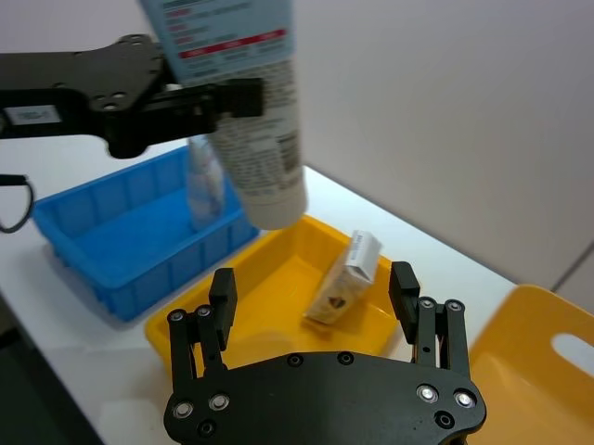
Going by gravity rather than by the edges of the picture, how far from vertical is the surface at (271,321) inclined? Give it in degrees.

88 deg

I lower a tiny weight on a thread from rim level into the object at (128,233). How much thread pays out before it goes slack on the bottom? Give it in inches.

2.8 inches

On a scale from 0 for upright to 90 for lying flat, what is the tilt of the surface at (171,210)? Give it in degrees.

86 deg

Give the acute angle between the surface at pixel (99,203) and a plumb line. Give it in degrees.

1 deg

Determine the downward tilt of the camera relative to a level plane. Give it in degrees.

42 deg

